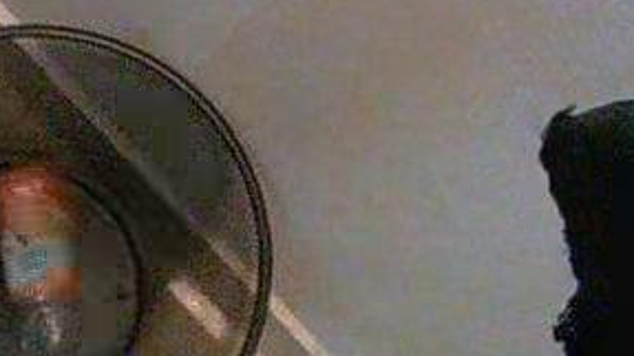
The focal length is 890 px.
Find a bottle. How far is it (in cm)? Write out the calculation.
Location: (27, 200)
Opposite edges: (12, 298), (80, 279)
Apparent size = √((80 - 12)² + (298 - 279)²) = 71 px
Real size ≈ 5.5 cm
Distance from the camera = focal length × real size / apparent size = 890 × 5.5 / 71 = 68.9 cm
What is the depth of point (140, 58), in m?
0.544
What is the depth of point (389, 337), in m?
0.601
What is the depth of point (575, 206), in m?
0.097
